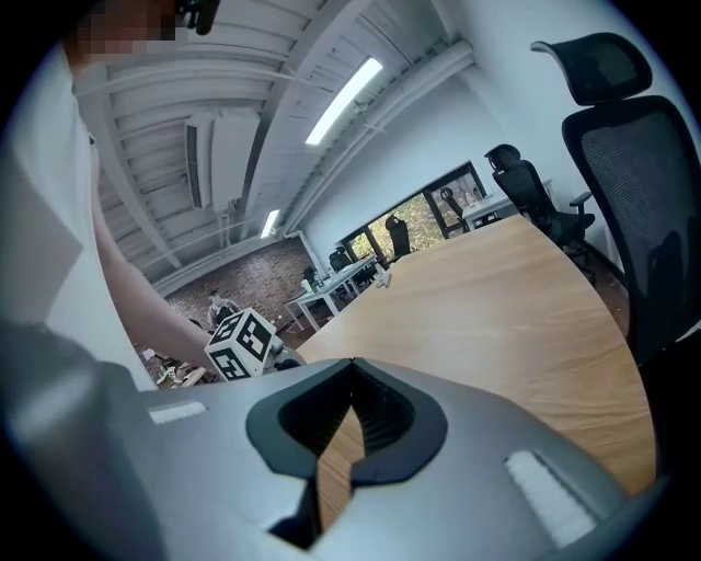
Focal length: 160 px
Which has more distance from the camera: the spot at (284, 196) or the spot at (318, 328)?
Answer: spot at (284, 196)
Find the distance between the spot at (322, 342) and the camera. Give it in metres. Round it. Just the number.
Answer: 0.5
How much distance separates the camera from the spot at (367, 147) in metres? Round it. Just the number.
Answer: 2.7
I'd like the distance from the camera to the spot at (405, 249). Give it in metres. Round it. Just the number.
Answer: 1.9
Does the spot at (406, 199) fall at a range of less than 3.7 meters from the camera? Return a boolean.
Answer: true
